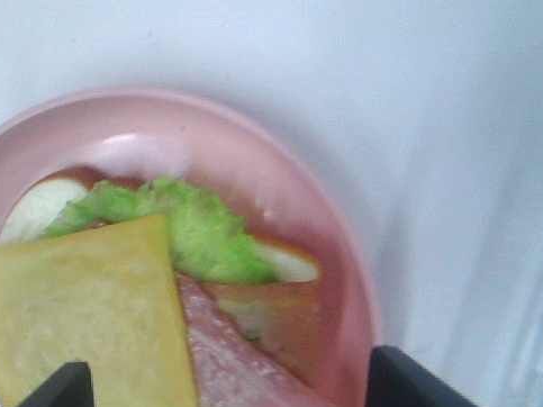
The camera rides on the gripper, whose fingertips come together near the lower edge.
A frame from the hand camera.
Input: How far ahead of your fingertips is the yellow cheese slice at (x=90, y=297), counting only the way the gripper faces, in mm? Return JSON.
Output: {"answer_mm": 104}
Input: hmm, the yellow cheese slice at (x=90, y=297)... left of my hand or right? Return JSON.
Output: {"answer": "left"}
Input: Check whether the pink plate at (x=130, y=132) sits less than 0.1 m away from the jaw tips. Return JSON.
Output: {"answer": false}
